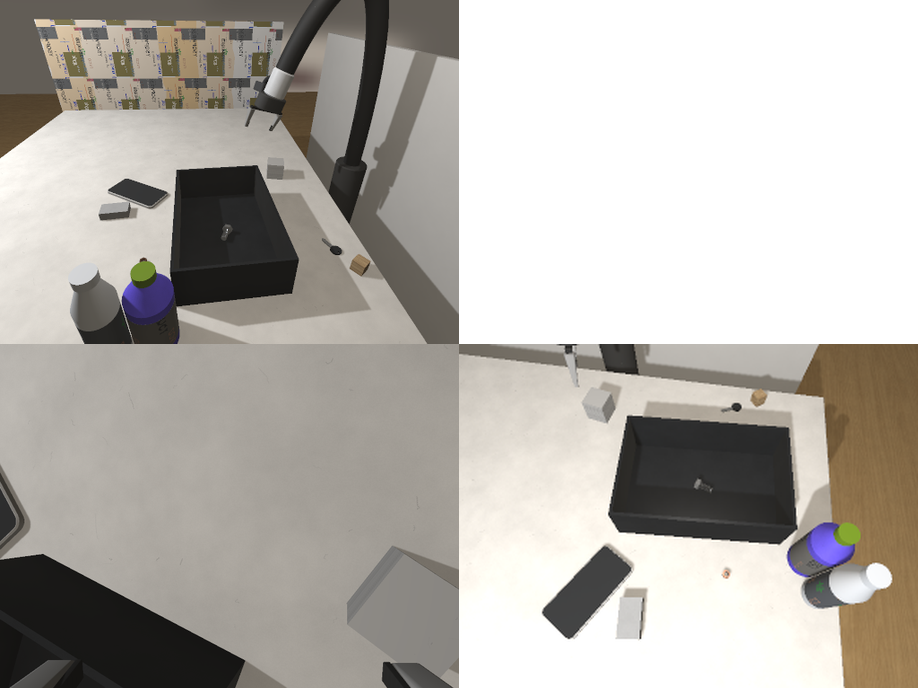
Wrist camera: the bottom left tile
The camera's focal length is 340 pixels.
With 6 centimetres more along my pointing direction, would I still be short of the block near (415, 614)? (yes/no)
yes

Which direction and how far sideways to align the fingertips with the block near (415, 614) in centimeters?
right 8.9

